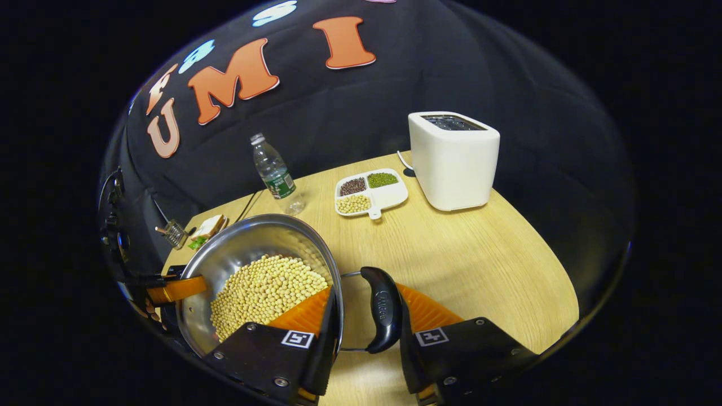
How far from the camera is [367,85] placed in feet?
1.54

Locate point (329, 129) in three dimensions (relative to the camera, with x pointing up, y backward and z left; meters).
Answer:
(0.305, -0.562, 0.111)

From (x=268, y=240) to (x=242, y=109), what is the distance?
1.857ft

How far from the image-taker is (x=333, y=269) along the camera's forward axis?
0.430 ft

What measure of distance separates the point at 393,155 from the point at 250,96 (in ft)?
1.82

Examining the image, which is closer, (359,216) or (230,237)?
(230,237)

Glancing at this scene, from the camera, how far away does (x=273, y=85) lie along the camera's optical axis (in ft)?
1.33

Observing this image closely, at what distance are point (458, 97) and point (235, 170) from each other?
0.95 meters

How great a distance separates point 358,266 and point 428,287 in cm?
11.4

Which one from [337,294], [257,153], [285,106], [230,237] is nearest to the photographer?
[337,294]

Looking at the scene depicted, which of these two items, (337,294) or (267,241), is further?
(267,241)

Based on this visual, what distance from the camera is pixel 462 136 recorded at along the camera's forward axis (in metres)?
0.21

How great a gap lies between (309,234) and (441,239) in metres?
0.21

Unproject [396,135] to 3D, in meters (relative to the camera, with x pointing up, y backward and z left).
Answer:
(0.305, -0.612, -0.130)

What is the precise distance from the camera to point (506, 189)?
0.59 metres

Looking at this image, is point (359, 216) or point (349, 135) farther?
point (349, 135)

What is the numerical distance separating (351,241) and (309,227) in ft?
0.50

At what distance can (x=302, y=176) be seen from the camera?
661mm

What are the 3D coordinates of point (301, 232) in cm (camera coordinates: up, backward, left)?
(-2.9, -18.4, 6.5)

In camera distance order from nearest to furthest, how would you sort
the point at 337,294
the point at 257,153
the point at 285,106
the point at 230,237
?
the point at 337,294, the point at 230,237, the point at 257,153, the point at 285,106

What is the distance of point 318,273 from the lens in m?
0.19

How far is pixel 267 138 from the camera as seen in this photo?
536mm

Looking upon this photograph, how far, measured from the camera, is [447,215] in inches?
12.15
